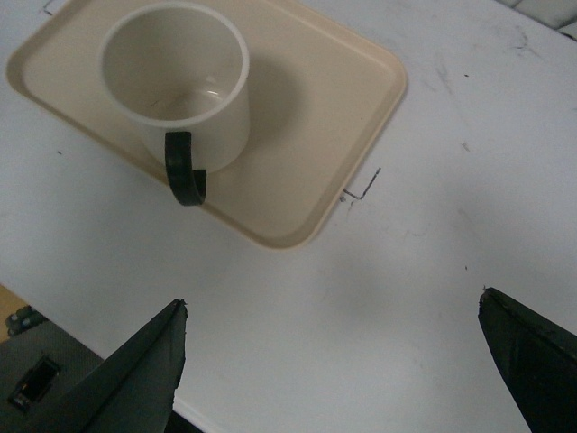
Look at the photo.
Prompt: quick q: the spot at column 425, row 207 under 15 centimetres from the cam?
Response: Nope.

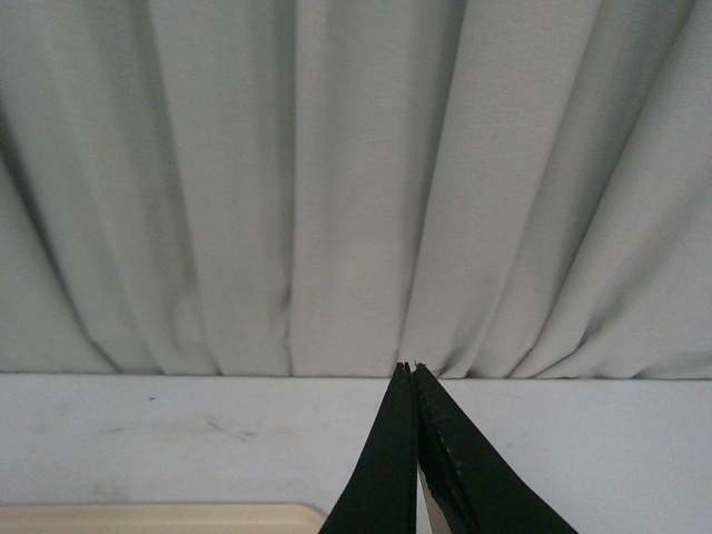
Prompt: quick q: the spot at column 213, row 23 under 10 centimetres from the cam?
Response: Nope.

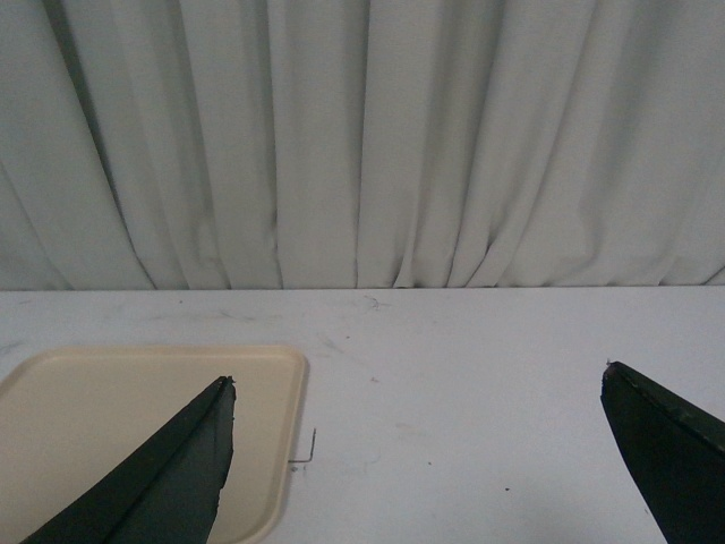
Prompt: quick q: the spot at column 343, row 443 under 70 centimetres from the cam?
Response: Yep.

